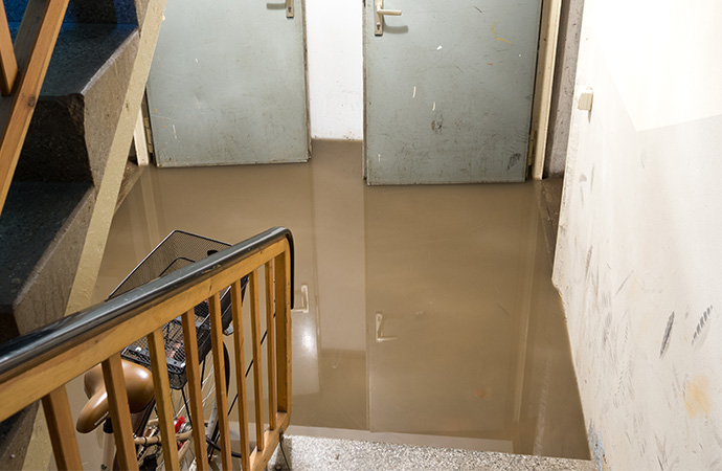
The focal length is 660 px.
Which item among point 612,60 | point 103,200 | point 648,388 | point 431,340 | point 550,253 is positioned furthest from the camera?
point 550,253

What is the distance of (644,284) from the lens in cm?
177

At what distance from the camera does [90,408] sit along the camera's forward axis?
1.40 m

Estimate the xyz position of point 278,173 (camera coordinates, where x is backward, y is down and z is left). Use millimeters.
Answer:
(-4410, -418, 552)

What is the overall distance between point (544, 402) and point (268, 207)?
2.09 m

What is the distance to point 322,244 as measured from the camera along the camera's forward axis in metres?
3.60

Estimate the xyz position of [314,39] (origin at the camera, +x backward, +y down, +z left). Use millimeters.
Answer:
(-4707, -1407, 334)

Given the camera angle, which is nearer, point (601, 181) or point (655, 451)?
point (655, 451)

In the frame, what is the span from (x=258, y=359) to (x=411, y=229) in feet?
7.54

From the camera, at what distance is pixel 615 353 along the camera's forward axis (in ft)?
6.68

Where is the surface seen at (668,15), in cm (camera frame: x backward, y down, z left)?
(-170, -57, -80)

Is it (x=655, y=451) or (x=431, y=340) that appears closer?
(x=655, y=451)

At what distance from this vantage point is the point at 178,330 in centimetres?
180

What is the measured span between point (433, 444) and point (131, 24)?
5.56 ft

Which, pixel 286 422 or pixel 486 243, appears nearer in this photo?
pixel 286 422

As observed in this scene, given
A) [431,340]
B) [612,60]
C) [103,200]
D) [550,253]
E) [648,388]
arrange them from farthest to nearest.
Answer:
[550,253]
[431,340]
[612,60]
[648,388]
[103,200]

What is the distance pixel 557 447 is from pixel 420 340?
2.50ft

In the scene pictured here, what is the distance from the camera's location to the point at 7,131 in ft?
3.38

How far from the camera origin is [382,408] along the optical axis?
2527 mm

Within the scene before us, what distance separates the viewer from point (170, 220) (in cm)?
380

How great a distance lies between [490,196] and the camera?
4145 mm

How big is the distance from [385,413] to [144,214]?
2097 millimetres

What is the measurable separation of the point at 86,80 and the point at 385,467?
137 centimetres
